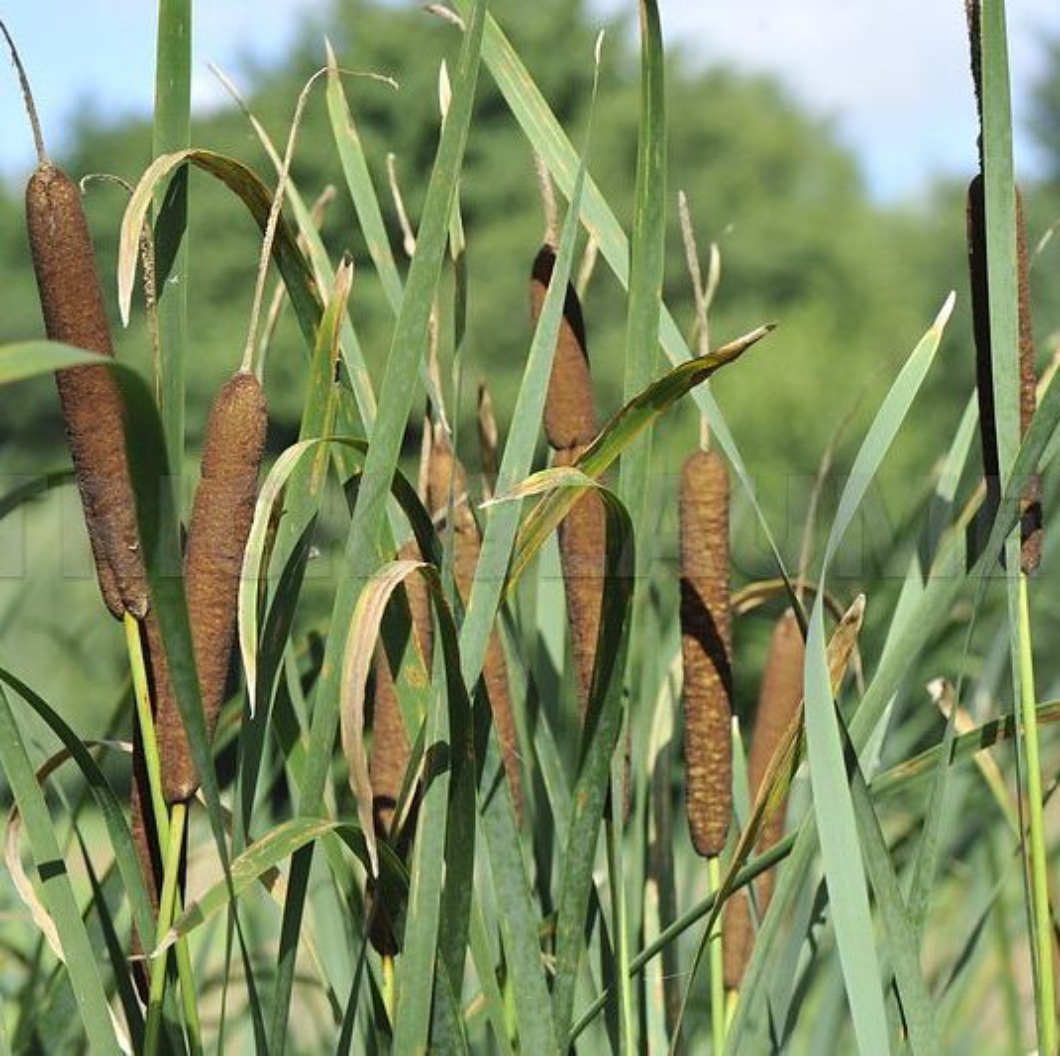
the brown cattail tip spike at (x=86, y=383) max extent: 6.5 inches
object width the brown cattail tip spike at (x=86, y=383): 0.8 inches
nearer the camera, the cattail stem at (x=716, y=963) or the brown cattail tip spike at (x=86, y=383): the brown cattail tip spike
